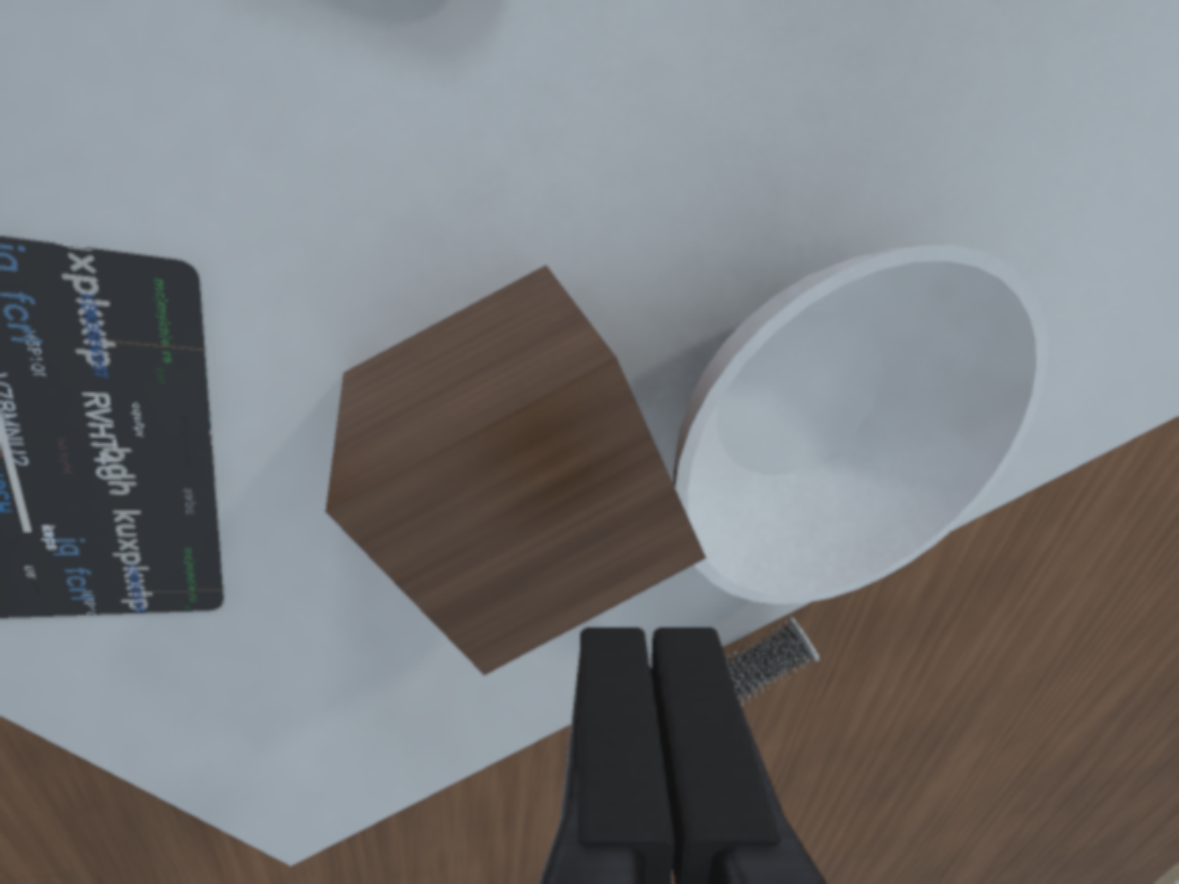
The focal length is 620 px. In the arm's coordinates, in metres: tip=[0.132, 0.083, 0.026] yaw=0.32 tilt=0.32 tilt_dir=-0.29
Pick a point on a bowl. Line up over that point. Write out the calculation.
Bowl: at (858, 419)
Going straight down, the gripper lands at: (603, 560)
Offset right in the picture: about 0.088 m
Offset up in the picture: about -0.009 m, ignoring height (the point only appears above the landing spot because of the viewpoint)
Picture right, in the arm's axes = (cos(yaw), sin(yaw)) = (cos(0.32), sin(0.32)) = (0.949, 0.315)
Picture up, in the arm's axes = (-sin(yaw), cos(yaw)) = (-0.315, 0.949)
Move = offset right * picture right + offset up * picture up = 0.088 * (0.949, 0.315) + (-0.009) * (-0.315, 0.949) = (0.086, 0.019) m
New position = tip + move = (0.132, 0.083) + (0.086, 0.019) = (0.218, 0.102) m
Distance to move = sqrt(0.086^2 + 0.019^2) = 0.088 m
Lined up before the move (within 0.02 m)? 0.088 >= 0.02, so no
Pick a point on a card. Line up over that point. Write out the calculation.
Card: at (103, 436)
Going straight down, the gripper lands at: (603, 560)
Offset right in the picture: about -0.089 m
Offset up in the picture: about 0.012 m
Picture right, in the arm's axes = (cos(yaw), sin(yaw)) = (cos(0.32), sin(0.32)) = (0.949, 0.315)
Picture up, in the arm's axes = (-sin(yaw), cos(yaw)) = (-0.315, 0.949)
Move = offset right * picture right + offset up * picture up = -0.089 * (0.949, 0.315) + 0.012 * (-0.315, 0.949) = (-0.088, -0.017) m
New position = tip + move = (0.132, 0.083) + (-0.088, -0.017) = (0.044, 0.066) m
Distance to move = sqrt((-0.088)^2 + (-0.017)^2) = 0.090 m
Lined up before the move (within 0.02 m)? 0.090 >= 0.02, so no
